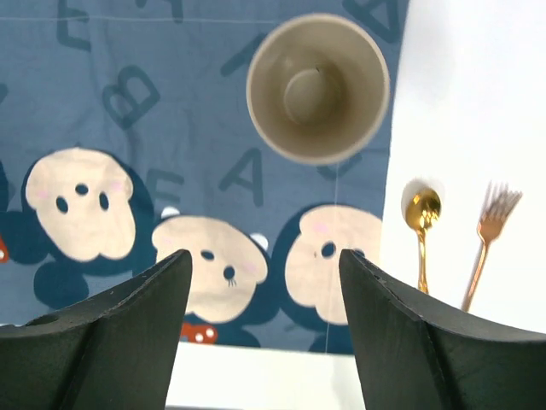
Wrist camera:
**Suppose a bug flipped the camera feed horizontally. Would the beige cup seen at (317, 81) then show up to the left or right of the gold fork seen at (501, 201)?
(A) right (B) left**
A

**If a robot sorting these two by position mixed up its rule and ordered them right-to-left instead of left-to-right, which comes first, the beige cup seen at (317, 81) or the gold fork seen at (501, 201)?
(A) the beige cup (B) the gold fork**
B

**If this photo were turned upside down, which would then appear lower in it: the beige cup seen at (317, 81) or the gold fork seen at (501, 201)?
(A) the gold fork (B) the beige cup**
B

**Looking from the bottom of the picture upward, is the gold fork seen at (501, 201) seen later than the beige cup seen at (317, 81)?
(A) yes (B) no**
B

